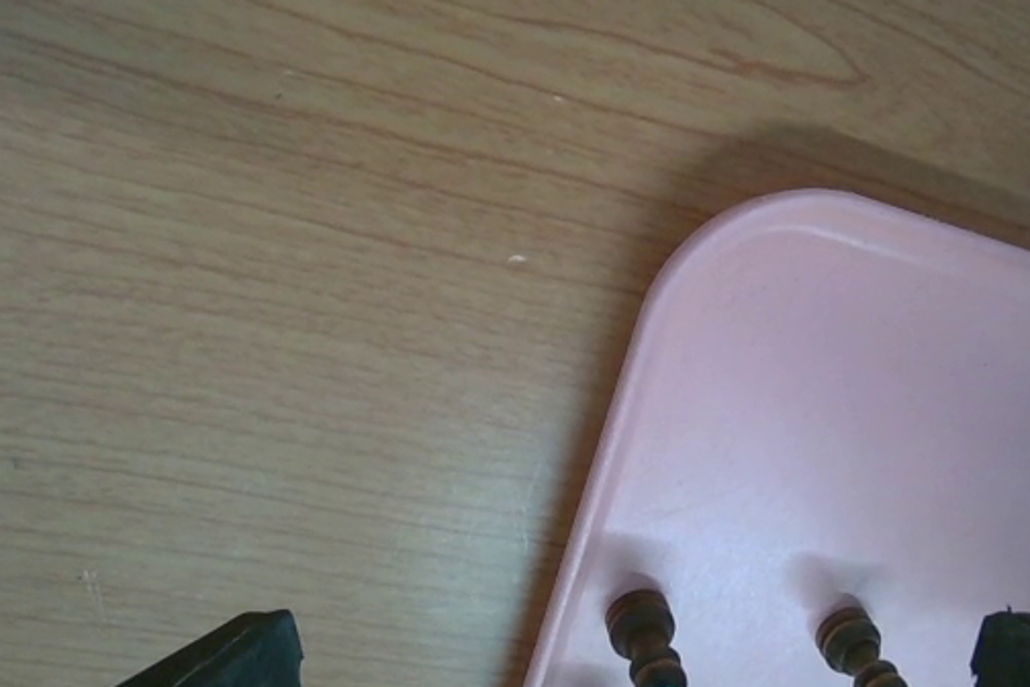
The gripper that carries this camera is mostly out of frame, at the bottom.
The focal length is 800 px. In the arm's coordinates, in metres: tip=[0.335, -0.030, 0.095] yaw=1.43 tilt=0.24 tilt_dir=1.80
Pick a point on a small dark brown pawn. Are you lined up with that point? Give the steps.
Small dark brown pawn: pixel (847, 636)
Spot straight below the gripper: (552, 405)
Error right in the image ≈ 0.070 m
Error up in the image ≈ -0.065 m
Image right, in the arm's axes = (cos(yaw), sin(yaw)) = (cos(1.43), sin(1.43)) = (0.140, 0.990)
Image up, in the arm's axes = (-sin(yaw), cos(yaw)) = (-0.990, 0.140)
Move = error right × image right + error up × image up = 0.070 × (0.140, 0.990) + (-0.065) × (-0.990, 0.140) = (0.074, 0.060) m
Goal = tip + move = (0.335, -0.030) + (0.074, 0.060) = (0.409, 0.030) m
Distance to move = √(0.074² + 0.060²) = 0.095 m
Lined up (within 0.02 m)? 0.095 ≥ 0.02, so no
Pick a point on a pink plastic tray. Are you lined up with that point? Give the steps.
Pink plastic tray: pixel (900, 411)
Spot straight below the gripper: (552, 405)
Error right in the image ≈ 0.081 m
Error up in the image ≈ -0.007 m
Image right, in the arm's axes = (cos(yaw), sin(yaw)) = (cos(1.43), sin(1.43)) = (0.140, 0.990)
Image up, in the arm's axes = (-sin(yaw), cos(yaw)) = (-0.990, 0.140)
Move = error right × image right + error up × image up = 0.081 × (0.140, 0.990) + (-0.007) × (-0.990, 0.140) = (0.018, 0.079) m
Goal = tip + move = (0.335, -0.030) + (0.018, 0.079) = (0.353, 0.049) m
Distance to move = √(0.018² + 0.079²) = 0.081 m
Lined up (within 0.02 m)? 0.081 ≥ 0.02, so no
